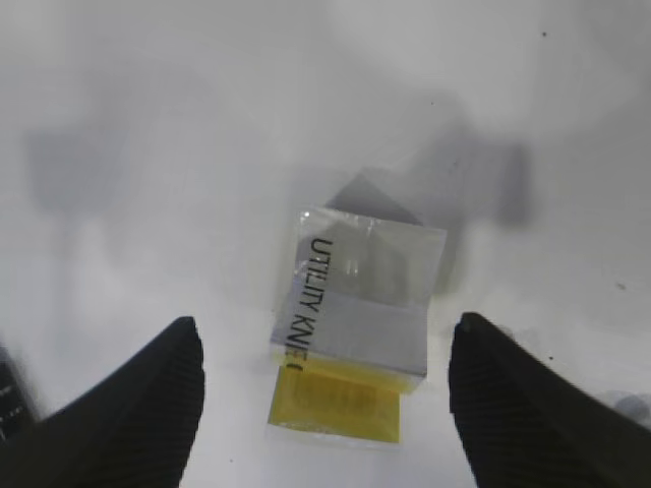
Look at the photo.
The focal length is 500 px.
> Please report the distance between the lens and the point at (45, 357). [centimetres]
16.7
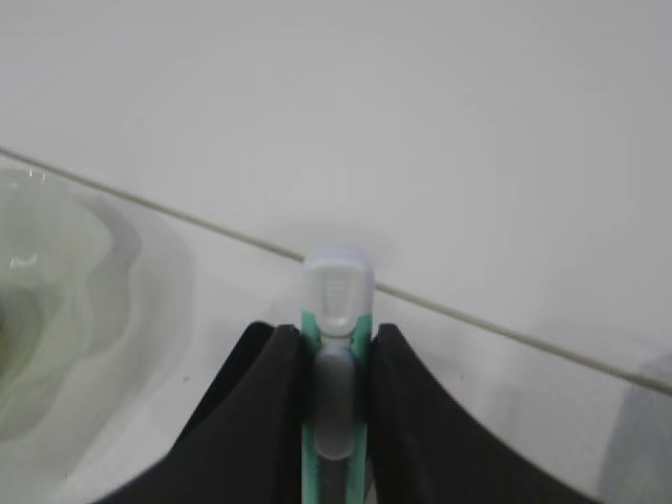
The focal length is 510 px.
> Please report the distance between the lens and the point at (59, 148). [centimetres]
45.9
